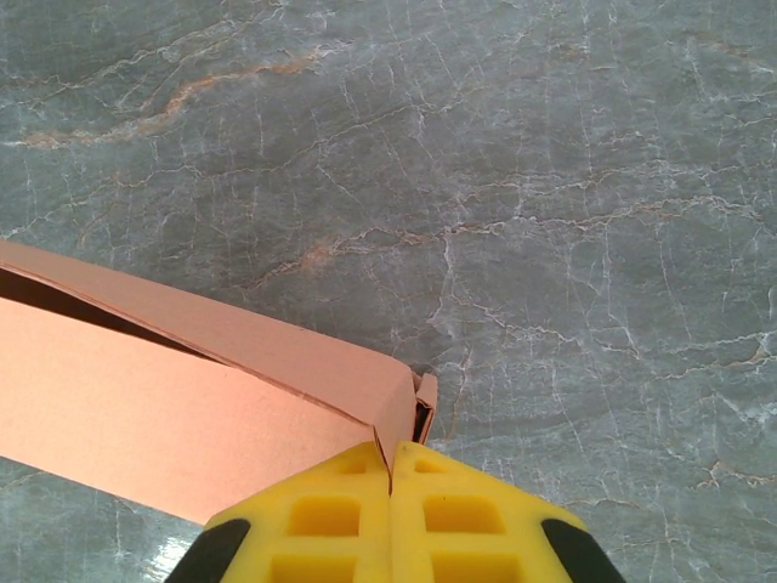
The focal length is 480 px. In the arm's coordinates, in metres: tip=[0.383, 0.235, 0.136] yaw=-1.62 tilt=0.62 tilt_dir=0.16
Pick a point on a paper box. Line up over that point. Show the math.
Paper box: pixel (176, 401)
Spot straight below the gripper: (433, 408)
Gap right in the image ≈ -0.049 m
Gap up in the image ≈ 0.012 m
Image right, in the arm's axes = (cos(yaw), sin(yaw)) = (cos(-1.62), sin(-1.62)) = (-0.049, -0.999)
Image up, in the arm's axes = (-sin(yaw), cos(yaw)) = (0.999, -0.049)
Move = gap right * image right + gap up * image up = -0.049 * (-0.049, -0.999) + 0.012 * (0.999, -0.049) = (0.014, 0.048) m
Goal = tip + move = (0.383, 0.235) + (0.014, 0.048) = (0.397, 0.283) m
Distance to move = sqrt(0.014^2 + 0.048^2) = 0.050 m
Lined up before the move (within 0.02 m)? 0.050 >= 0.02, so no
